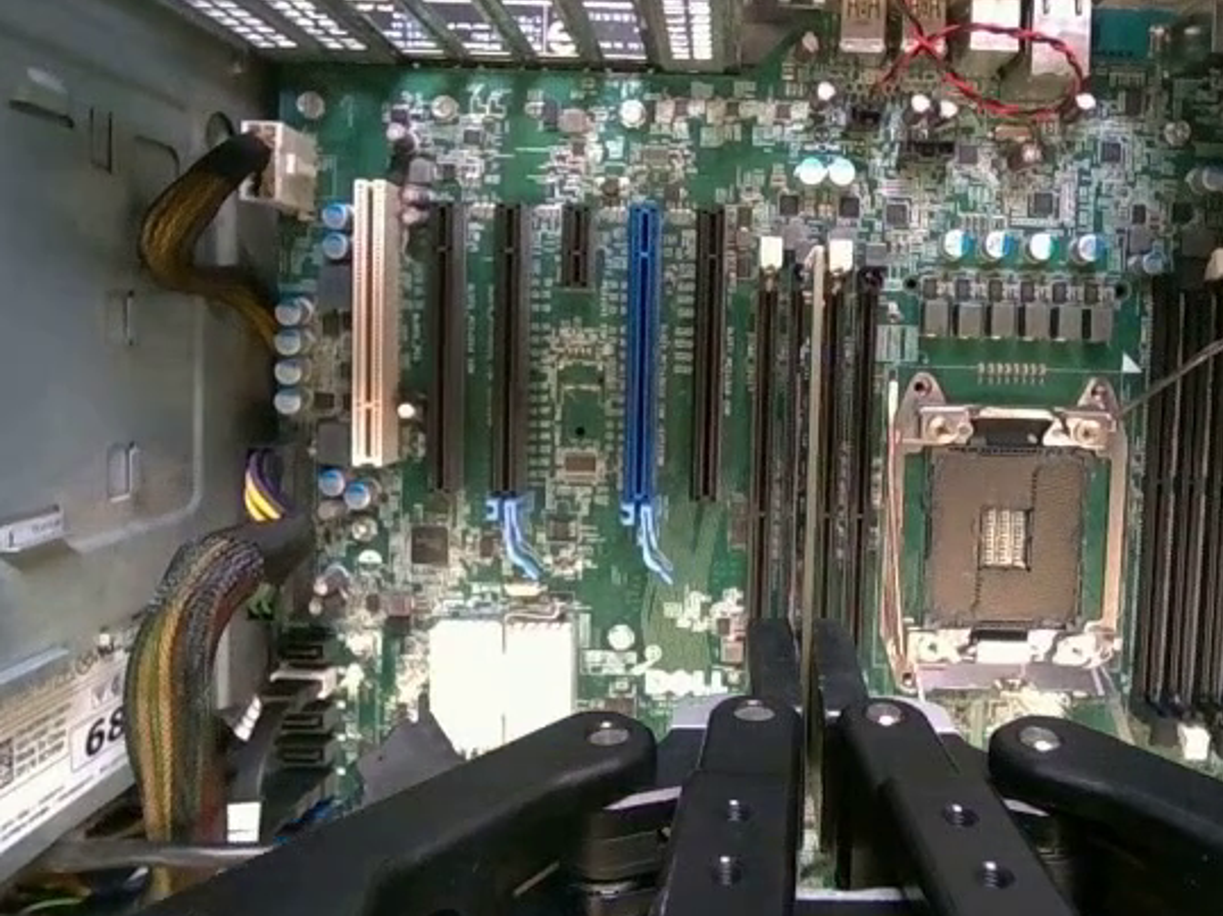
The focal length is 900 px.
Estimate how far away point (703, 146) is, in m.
0.275
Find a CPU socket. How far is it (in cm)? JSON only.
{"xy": [999, 533], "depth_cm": 28.2}
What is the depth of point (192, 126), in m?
0.242
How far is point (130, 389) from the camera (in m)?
0.221
